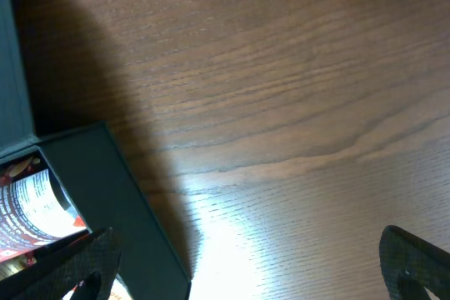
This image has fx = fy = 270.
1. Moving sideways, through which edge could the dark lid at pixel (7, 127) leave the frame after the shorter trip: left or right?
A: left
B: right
A
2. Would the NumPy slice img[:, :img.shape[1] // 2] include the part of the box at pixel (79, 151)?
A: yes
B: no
A
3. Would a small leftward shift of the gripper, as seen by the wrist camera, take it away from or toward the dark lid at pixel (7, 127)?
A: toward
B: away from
A
